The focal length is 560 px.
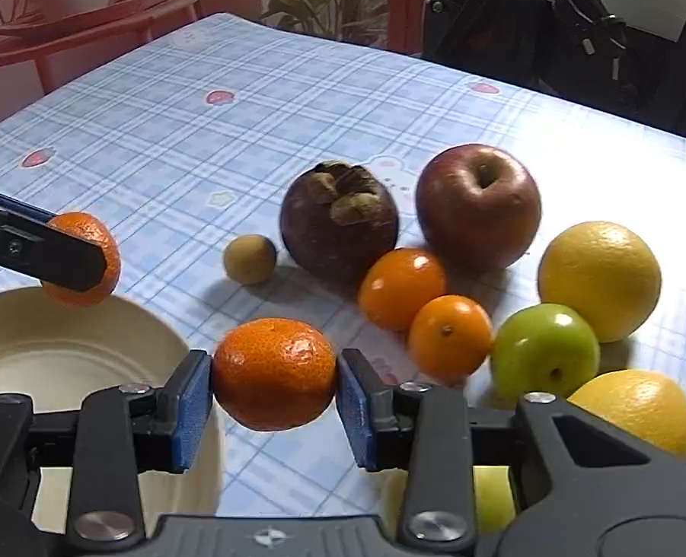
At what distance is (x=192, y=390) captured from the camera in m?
0.11

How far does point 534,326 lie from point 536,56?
3.520 ft

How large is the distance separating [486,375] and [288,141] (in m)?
0.23

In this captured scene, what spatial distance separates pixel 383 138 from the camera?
0.40 m

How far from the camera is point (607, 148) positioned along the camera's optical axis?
38.5cm

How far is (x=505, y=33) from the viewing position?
1.11 m

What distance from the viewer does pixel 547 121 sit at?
416 mm

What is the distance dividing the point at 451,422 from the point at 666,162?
1.246 feet

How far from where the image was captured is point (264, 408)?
0.13 meters

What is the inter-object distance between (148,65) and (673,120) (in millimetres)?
873

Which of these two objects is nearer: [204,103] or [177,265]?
[177,265]

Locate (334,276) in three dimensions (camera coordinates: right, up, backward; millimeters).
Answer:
(-4, 1, -274)

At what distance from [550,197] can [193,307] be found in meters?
0.23

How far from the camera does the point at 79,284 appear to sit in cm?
18.3

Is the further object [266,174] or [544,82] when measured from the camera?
[544,82]

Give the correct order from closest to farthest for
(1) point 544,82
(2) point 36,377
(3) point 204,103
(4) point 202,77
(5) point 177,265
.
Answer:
(2) point 36,377
(5) point 177,265
(3) point 204,103
(4) point 202,77
(1) point 544,82

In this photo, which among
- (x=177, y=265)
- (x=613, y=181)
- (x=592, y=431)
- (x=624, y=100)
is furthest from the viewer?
(x=624, y=100)

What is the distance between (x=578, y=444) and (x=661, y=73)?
1004 millimetres

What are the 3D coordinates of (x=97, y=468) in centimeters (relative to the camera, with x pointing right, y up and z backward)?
(-3.2, -2.6, -6.8)

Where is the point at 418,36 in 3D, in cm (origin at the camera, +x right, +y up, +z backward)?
(18.3, 54.3, -120.5)

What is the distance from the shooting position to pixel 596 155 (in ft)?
1.24

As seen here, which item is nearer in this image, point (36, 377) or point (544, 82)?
point (36, 377)

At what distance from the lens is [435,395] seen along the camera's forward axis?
0.10 metres
